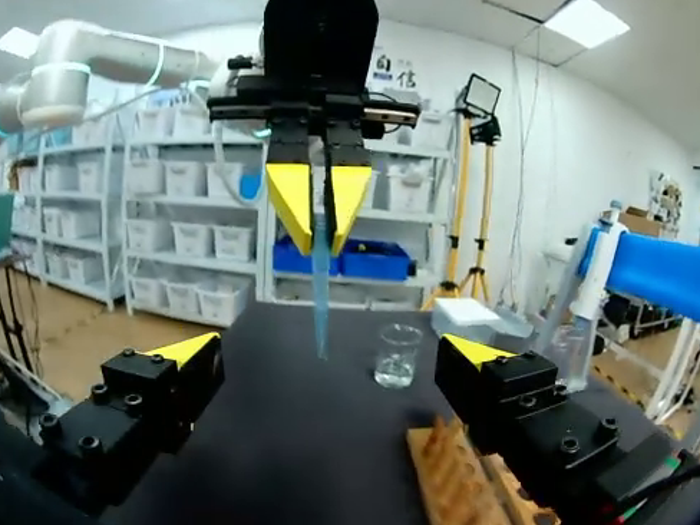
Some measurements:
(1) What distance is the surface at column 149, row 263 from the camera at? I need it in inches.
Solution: About 87.0 inches
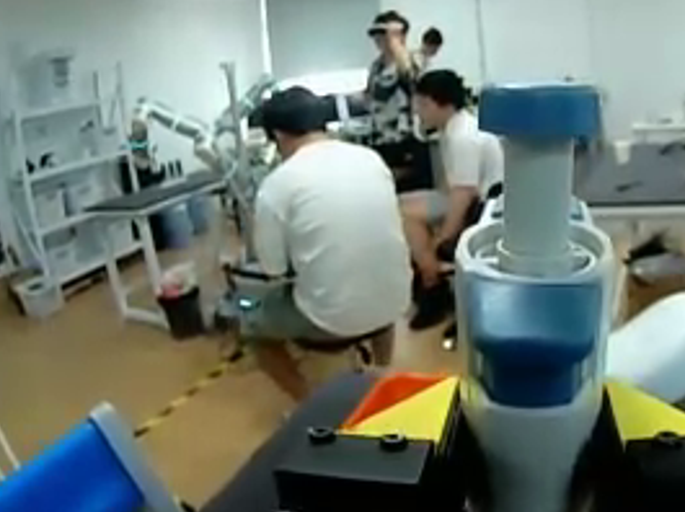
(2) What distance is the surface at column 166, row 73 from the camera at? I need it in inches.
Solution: About 208.4 inches
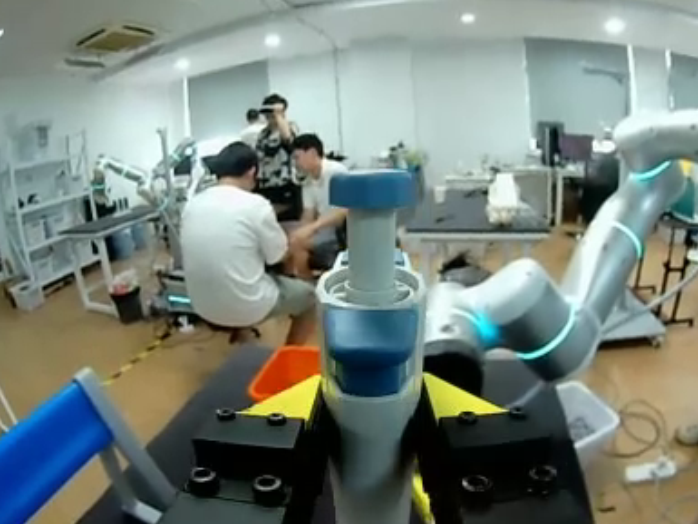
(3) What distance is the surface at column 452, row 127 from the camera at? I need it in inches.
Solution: About 184.7 inches
